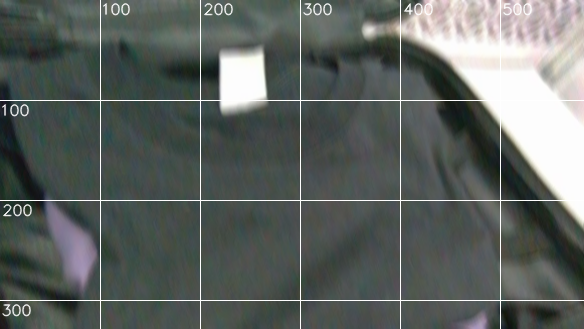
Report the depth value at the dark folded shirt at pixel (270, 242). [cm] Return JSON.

{"value_cm": 21.6}

